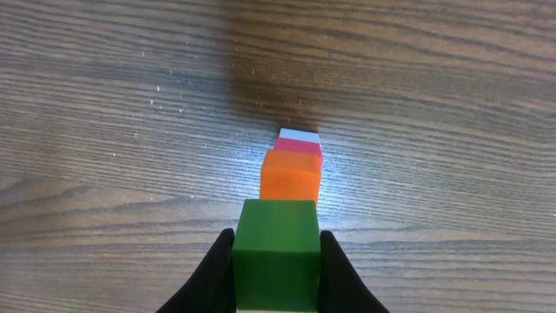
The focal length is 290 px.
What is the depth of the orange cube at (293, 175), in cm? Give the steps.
Physical size ≈ 2.7 cm
Opposite edges: (262, 173), (321, 178)
Size in pixels = √((321 − 262)² + (178 − 173)²) = 59 px
Depth = focal length × physical size / size in pixels = 290 × 2.7 / 59 = 13.3 cm
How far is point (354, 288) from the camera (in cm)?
6.6
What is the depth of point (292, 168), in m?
0.130
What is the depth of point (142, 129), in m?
0.201
